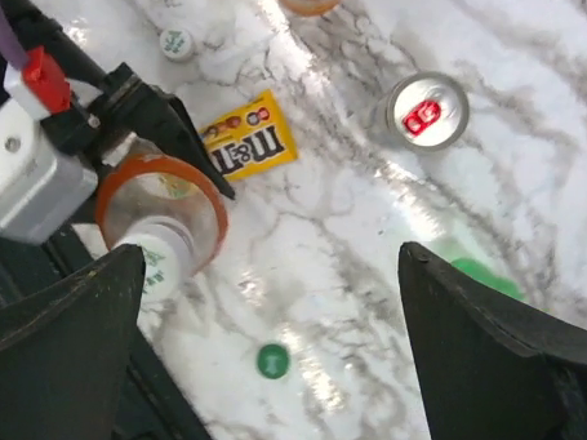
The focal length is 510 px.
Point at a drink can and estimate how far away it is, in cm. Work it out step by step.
Position in the image: (422, 114)
Edge pixels: (393, 88), (449, 145)
Size in pixels = √((449 - 393)² + (145 - 88)²) = 80 px
Real size ≈ 5.0 cm
Distance from the camera = focal length · real size / size in pixels = 510 · 5.0 / 80 = 31.9 cm
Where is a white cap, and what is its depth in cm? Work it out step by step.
Position in the image: (176, 41)
Edge pixels: (160, 45), (194, 45)
Size in pixels = 194 - 160 = 34 px
Real size ≈ 3.0 cm
Distance from the camera = focal length · real size / size in pixels = 510 · 3.0 / 34 = 45.0 cm
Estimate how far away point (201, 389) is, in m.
0.481
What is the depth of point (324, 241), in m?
0.462
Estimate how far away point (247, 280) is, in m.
0.470
